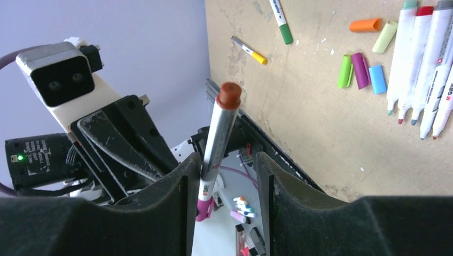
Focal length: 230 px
**On which side, left or right, of the fingers is the magenta cap located at (359, 61)?**
Right

**On which side, left or right, of the fingers is the white pen located at (442, 13)?**
Right

**On which side, left or right, of the fingers is the green pen cap located at (345, 77)?**
Right

**Question for the scene: gripper goes 2 inches ahead in its facing direction — is the white pen located at (442, 13) still beyond it? Reply YES or NO.**
YES

**Approach-axis distance from fingertips to the green pen cap located at (345, 77), please. (in inches)**
6.0 inches

